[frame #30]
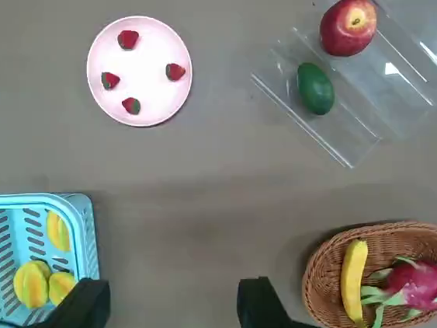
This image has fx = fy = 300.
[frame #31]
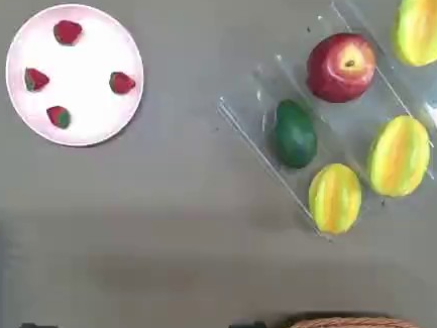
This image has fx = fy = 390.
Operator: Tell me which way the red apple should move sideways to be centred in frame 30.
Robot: left
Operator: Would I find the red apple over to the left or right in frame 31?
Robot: right
